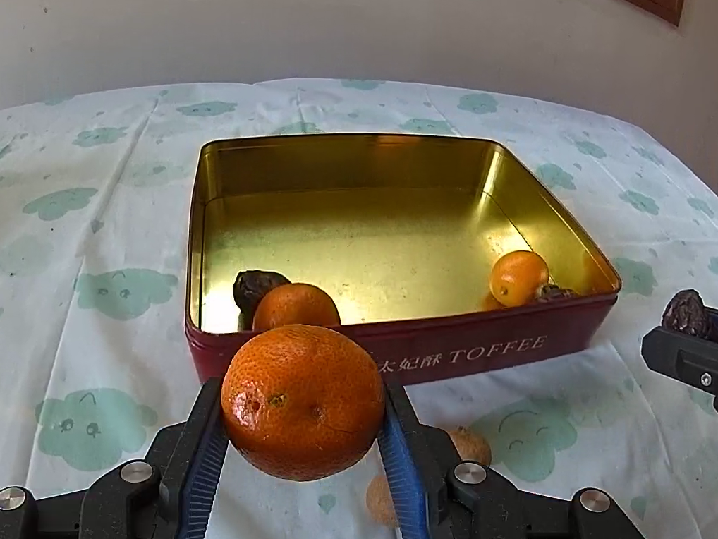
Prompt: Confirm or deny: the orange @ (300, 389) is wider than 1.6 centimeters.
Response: Yep.

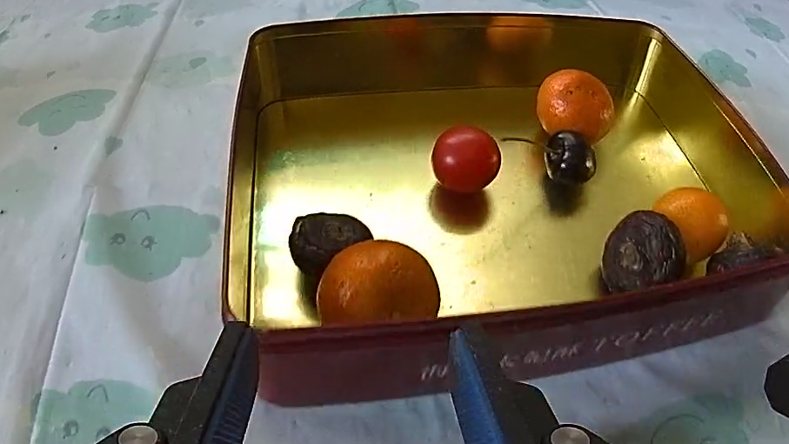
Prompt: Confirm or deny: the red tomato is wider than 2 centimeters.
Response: Yep.

